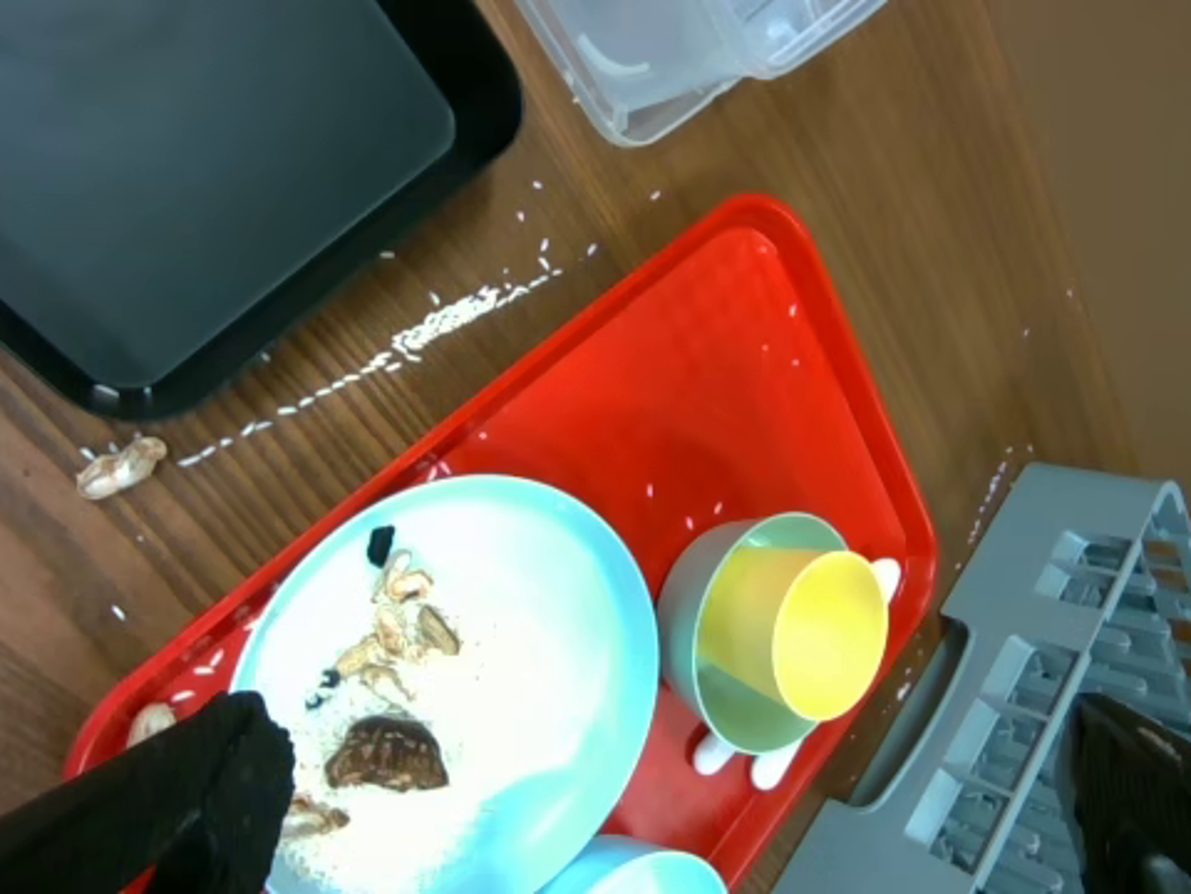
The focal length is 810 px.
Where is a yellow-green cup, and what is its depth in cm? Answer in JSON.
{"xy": [767, 636], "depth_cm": 33.4}
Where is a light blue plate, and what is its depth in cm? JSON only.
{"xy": [514, 547], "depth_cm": 34.2}
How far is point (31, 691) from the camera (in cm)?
25.0
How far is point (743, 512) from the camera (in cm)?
43.6
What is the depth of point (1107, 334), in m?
0.68
